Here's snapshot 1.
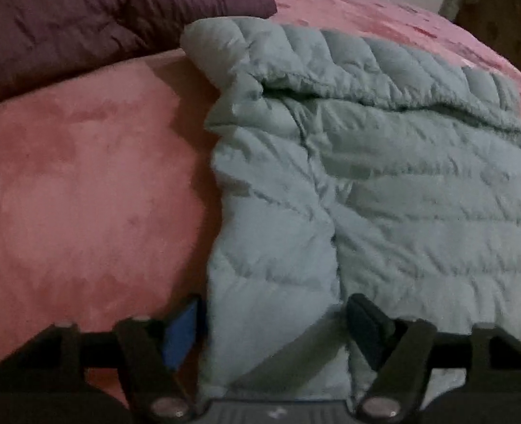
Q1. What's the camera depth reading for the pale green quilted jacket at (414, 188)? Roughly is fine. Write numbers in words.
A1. Twenty-one centimetres.

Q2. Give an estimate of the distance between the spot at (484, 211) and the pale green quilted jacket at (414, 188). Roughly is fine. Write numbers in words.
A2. Five centimetres.

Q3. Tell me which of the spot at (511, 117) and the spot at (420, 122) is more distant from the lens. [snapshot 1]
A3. The spot at (511, 117).

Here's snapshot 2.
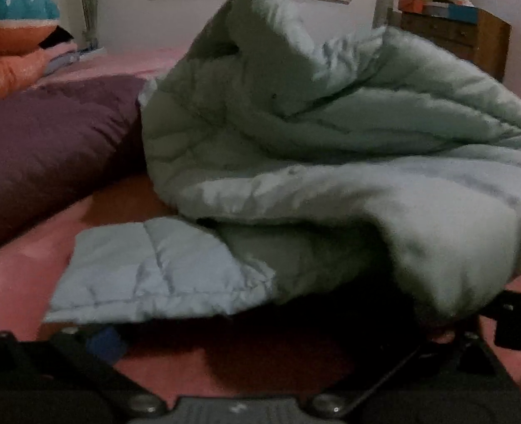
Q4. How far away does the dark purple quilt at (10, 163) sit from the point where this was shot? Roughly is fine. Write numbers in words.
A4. Eighteen centimetres.

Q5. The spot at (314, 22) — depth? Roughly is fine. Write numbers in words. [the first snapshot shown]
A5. Fifty-four centimetres.

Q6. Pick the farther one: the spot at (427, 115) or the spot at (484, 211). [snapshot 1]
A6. The spot at (427, 115).

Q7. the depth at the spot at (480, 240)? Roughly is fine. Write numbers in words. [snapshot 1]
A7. Eighteen centimetres.

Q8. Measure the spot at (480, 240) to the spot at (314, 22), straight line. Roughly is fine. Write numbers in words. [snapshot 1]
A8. Forty-nine centimetres.

